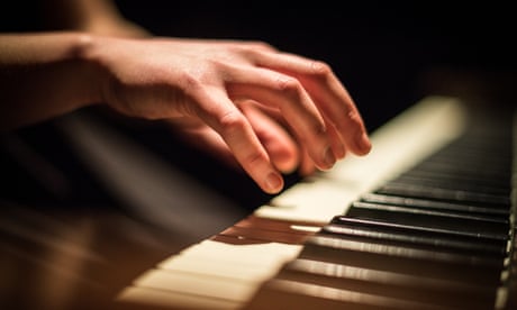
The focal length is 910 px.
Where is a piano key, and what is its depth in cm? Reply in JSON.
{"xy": [402, 261], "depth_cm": 41.3}
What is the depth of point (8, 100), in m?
0.562
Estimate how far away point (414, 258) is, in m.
0.415
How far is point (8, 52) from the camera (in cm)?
55.0
